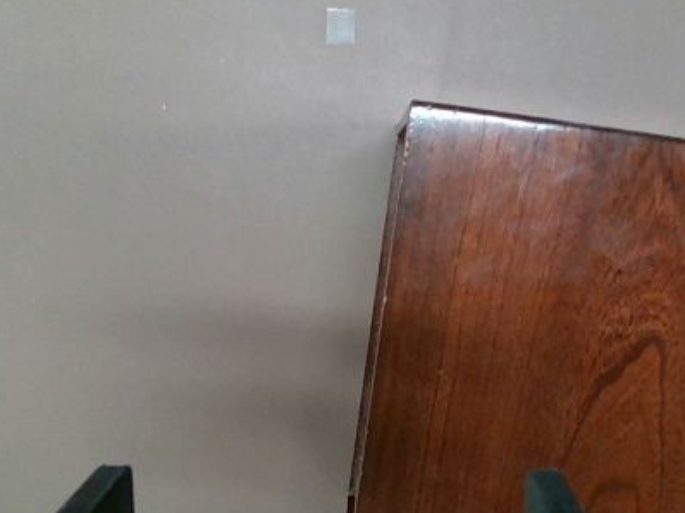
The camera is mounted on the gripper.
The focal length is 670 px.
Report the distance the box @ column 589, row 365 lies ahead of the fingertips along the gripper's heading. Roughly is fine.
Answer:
Still 22 centimeters.
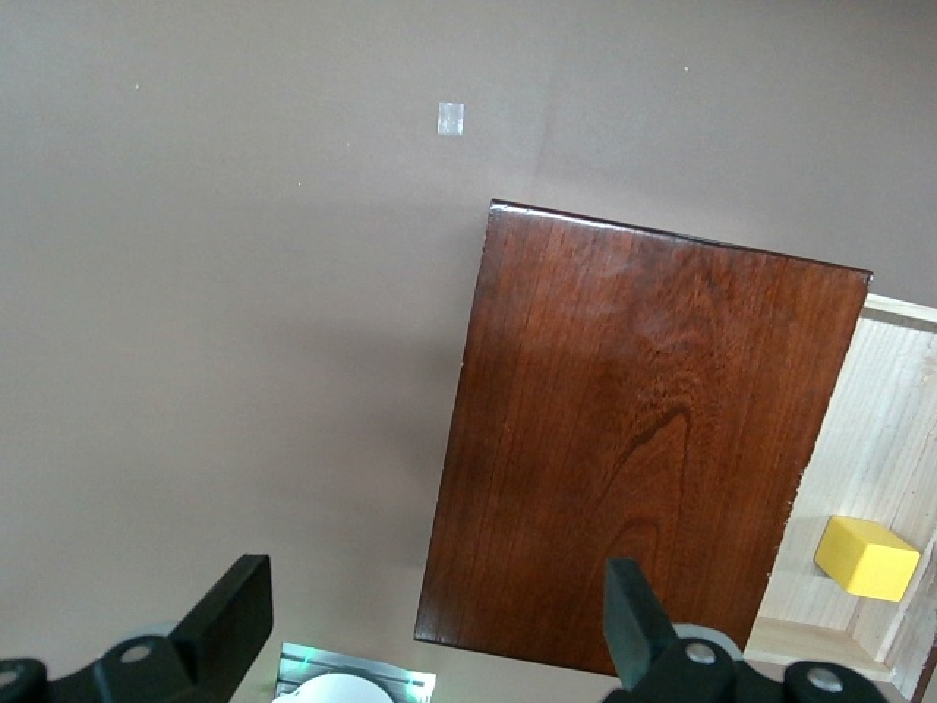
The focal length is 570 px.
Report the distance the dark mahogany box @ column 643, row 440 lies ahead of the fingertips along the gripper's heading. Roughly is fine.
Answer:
Still 24 centimeters.
